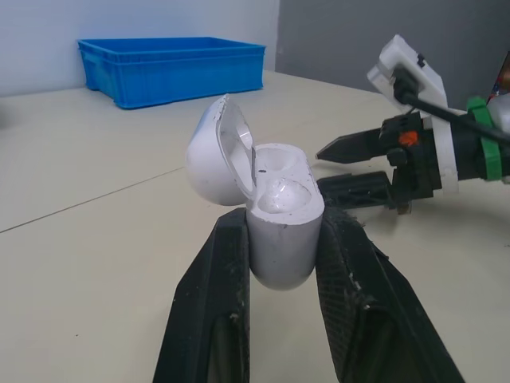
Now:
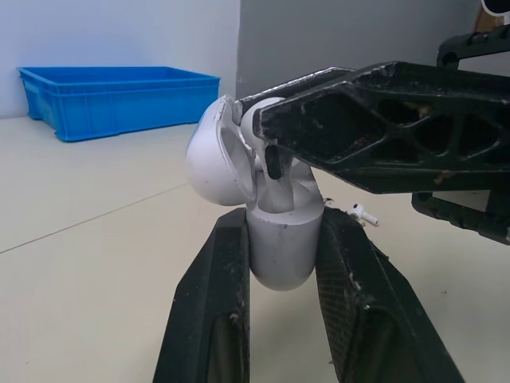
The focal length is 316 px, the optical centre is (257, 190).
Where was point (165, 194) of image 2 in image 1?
hidden
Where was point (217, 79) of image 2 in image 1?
[263, 47]
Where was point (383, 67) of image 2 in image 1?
moved
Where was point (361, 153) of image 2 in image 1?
moved
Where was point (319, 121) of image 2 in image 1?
moved
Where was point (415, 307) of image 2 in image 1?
on the gripper
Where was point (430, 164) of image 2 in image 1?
on the gripper
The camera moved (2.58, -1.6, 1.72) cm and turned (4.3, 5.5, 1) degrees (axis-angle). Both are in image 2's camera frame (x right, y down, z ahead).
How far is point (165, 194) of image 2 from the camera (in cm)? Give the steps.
Match in image 1: hidden, so can't triangulate
Depth ≈ 34.7 cm
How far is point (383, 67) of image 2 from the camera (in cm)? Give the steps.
Match in image 1: it moved, so can't triangulate
Depth ≈ 6.0 cm
